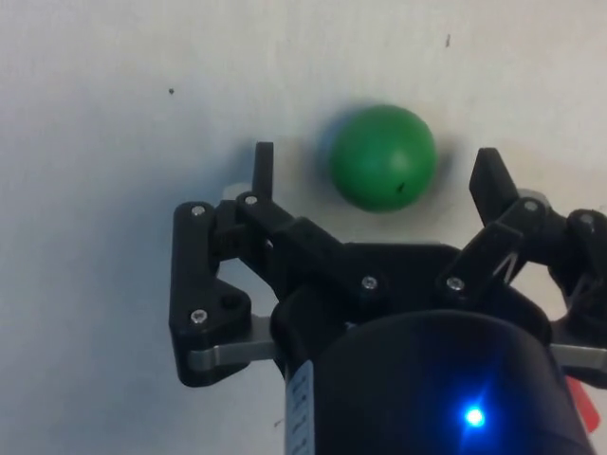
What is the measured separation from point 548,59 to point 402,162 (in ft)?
0.269

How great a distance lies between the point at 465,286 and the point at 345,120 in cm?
13.7

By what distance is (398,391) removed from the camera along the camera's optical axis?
0.107m

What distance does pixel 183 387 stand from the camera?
0.347 m

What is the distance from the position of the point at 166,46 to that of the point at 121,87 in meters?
0.026

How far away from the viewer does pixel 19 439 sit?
36.5 cm

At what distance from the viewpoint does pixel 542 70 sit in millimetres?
247

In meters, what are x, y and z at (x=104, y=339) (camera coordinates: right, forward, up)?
(-0.111, 0.321, -0.056)

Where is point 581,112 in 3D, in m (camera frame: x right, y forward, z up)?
(0.123, 0.259, 0.056)

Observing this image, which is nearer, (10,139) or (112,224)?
(10,139)

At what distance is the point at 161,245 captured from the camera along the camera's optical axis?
28.6cm

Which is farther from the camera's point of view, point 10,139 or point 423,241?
point 423,241

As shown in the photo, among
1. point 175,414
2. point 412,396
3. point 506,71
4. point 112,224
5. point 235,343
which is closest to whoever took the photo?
point 412,396

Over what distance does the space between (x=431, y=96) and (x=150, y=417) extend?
0.835 feet

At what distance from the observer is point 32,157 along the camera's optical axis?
0.255 m

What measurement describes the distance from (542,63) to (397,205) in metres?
0.087

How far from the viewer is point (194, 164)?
26.2 centimetres

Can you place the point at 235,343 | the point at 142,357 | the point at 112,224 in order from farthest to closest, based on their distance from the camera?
the point at 142,357 → the point at 112,224 → the point at 235,343

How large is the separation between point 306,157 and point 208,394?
0.170 meters

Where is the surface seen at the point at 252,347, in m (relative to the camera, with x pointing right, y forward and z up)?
(-0.013, 0.146, -0.028)

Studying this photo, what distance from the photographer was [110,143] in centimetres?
25.3

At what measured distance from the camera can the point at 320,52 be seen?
0.236 meters

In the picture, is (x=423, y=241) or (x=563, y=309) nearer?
(x=423, y=241)
